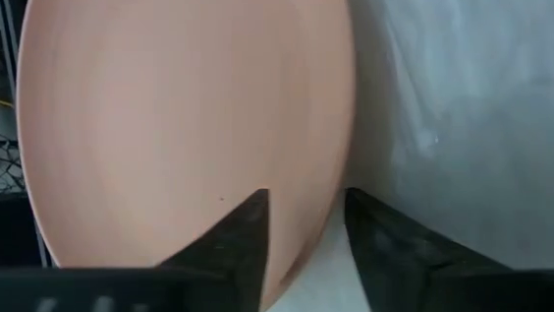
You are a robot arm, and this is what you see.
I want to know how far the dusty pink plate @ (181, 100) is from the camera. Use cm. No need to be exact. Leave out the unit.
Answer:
15
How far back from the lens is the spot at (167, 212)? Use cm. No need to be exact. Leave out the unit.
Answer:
16
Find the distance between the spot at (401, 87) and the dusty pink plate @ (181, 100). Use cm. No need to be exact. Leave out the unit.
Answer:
9
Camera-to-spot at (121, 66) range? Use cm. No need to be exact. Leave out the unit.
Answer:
17
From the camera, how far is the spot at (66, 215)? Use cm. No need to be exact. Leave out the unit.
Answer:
18
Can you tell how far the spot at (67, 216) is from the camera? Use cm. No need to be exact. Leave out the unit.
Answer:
18
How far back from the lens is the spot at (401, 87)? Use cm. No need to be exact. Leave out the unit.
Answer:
10
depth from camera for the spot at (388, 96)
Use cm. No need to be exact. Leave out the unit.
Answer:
10
